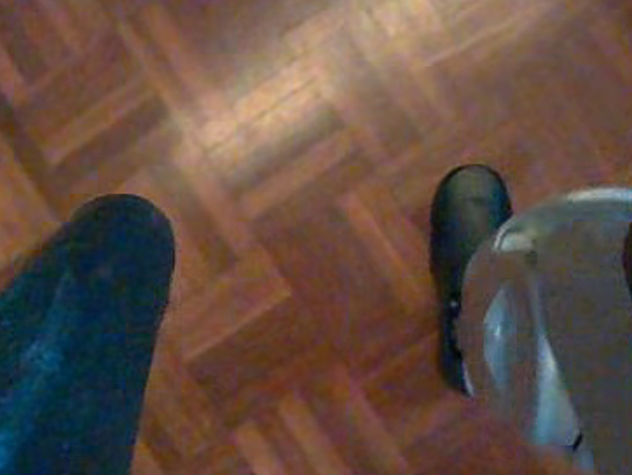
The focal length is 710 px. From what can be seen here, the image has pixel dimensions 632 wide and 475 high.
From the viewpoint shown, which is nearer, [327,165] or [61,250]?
[61,250]

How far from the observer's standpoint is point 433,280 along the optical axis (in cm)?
62.4

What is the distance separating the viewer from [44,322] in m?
0.067

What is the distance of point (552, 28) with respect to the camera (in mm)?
603

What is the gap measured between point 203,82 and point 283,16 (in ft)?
0.316

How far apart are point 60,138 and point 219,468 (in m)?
0.346

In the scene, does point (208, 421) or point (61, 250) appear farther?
point (208, 421)

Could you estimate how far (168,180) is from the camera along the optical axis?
657mm

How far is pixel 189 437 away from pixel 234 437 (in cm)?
4.3

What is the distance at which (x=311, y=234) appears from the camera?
0.644m

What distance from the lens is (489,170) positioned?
612mm

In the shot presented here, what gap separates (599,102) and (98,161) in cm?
46.5

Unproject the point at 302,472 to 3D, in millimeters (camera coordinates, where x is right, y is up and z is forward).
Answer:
(-12, -218, 663)

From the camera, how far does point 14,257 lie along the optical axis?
0.684m

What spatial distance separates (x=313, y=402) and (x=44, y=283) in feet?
1.983

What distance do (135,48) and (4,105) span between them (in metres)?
0.140

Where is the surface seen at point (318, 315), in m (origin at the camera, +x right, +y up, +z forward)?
(0.002, -0.071, 0.650)

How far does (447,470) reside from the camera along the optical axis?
648mm

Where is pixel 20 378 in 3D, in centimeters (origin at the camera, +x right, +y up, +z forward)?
(-2.6, -1.2, 6.2)

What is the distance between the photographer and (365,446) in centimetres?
65.5
